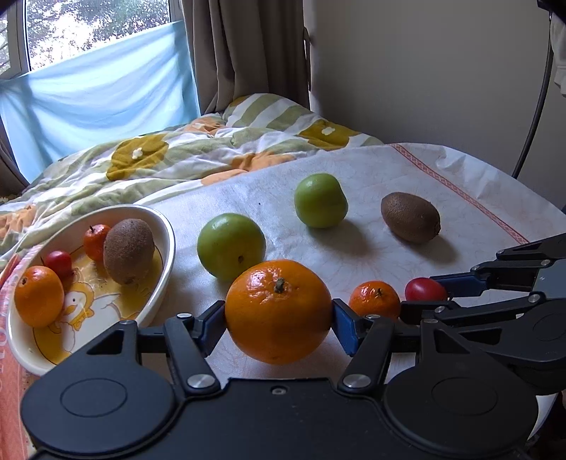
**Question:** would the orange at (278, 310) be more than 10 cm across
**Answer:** nope

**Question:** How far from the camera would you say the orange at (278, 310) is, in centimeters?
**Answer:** 12.0

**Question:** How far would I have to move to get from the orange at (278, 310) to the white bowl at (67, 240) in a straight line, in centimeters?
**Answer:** 26.9

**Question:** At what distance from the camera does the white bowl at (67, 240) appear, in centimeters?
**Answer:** 23.2

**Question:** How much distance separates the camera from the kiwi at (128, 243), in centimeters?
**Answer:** 19.3

